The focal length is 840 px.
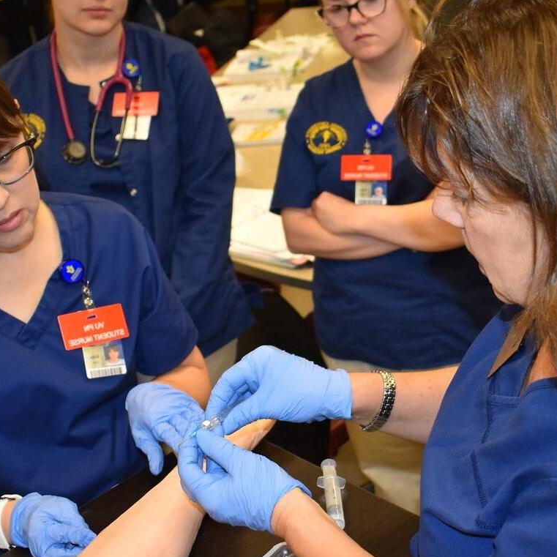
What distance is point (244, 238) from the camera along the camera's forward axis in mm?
2378

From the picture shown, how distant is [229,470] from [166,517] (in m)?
0.14

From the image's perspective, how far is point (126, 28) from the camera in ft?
7.04

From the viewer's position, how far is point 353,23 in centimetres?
190

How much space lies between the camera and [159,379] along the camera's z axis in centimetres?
154

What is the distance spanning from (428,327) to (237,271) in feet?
2.20

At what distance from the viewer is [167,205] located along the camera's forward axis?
82.1 inches

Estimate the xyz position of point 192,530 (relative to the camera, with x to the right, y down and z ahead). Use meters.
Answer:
(-0.12, 0.36, 1.19)

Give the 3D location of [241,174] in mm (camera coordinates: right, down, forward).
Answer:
(-125, -347, 2799)

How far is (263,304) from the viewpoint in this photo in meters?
2.24

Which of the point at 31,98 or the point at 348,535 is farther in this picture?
the point at 31,98

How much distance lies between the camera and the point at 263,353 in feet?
4.39

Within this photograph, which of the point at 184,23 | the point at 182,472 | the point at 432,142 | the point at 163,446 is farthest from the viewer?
the point at 184,23

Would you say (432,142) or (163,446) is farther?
(163,446)

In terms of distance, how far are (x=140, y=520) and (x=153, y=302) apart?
0.43 meters

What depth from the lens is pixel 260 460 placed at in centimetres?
112

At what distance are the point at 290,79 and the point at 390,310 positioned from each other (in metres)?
1.80

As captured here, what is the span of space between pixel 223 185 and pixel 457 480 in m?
1.30

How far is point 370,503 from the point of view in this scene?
1209 mm

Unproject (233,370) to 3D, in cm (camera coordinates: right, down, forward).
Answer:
(-7, 15, 132)

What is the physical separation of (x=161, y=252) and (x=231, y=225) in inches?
10.4

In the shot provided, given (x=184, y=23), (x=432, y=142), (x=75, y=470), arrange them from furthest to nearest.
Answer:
(x=184, y=23) > (x=75, y=470) > (x=432, y=142)

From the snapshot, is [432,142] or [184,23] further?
[184,23]
